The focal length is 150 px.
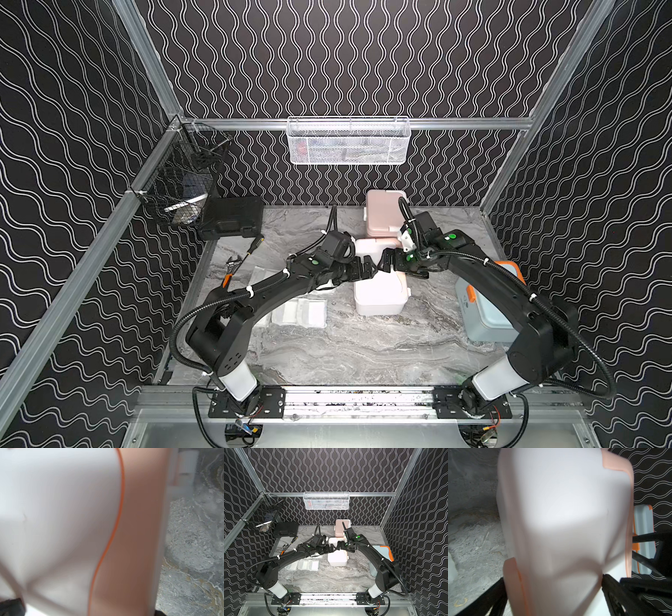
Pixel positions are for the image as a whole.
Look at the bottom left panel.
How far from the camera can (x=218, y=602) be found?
0.234 metres

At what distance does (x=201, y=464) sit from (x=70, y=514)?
0.716 ft

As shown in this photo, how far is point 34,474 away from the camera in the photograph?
6.7 centimetres

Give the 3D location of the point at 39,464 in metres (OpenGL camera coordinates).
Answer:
(-0.035, 0.030, -0.066)

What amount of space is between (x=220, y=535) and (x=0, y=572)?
0.845 feet

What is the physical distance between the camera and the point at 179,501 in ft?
0.758

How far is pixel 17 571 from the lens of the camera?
8.4cm

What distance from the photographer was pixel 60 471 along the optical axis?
0.212 ft

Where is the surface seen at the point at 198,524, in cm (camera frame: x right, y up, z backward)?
(11.4, 0.9, -23.0)

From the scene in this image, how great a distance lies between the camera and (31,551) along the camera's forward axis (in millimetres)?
78

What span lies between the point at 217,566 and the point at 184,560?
3.9 cm

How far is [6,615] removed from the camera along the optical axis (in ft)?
0.257

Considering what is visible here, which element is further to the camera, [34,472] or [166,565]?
[166,565]

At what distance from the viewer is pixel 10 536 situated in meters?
0.077

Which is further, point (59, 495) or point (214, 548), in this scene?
point (214, 548)

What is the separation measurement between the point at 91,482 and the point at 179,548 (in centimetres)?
20.4
